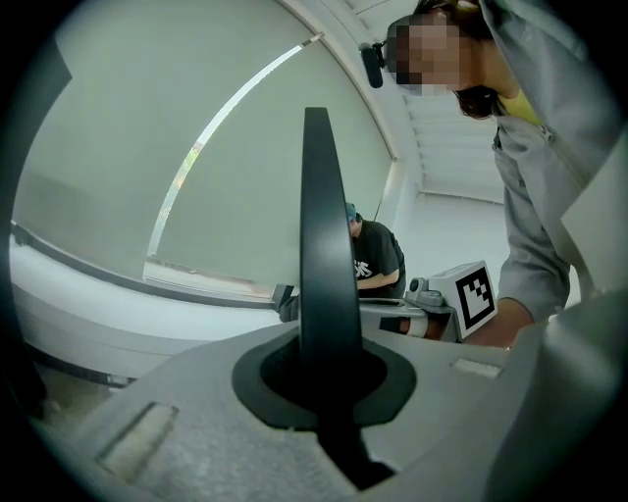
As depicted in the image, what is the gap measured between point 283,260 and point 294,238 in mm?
149

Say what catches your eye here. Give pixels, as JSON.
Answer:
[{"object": "dark upright bar", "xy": [319, 236]}]

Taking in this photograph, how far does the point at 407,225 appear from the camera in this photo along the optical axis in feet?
6.734

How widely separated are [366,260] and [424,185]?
2.448m

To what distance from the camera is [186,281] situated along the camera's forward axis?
1.967 feet

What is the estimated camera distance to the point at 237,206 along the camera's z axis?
0.637 metres

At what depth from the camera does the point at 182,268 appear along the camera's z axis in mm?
573

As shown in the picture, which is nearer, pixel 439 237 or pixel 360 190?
pixel 360 190

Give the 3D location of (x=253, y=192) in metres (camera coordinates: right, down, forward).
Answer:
(-0.300, -0.276, 0.668)

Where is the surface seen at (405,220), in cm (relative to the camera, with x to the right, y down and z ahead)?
(130.5, -41.6, 192.3)

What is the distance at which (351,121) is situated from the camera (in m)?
0.954

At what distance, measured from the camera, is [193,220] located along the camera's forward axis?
0.522 metres

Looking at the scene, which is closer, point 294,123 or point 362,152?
point 294,123

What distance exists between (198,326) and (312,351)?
0.711m

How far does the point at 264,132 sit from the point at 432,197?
113.71 inches

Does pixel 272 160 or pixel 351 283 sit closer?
pixel 351 283

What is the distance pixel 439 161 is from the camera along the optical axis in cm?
166.5

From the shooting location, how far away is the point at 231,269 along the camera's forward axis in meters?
0.681
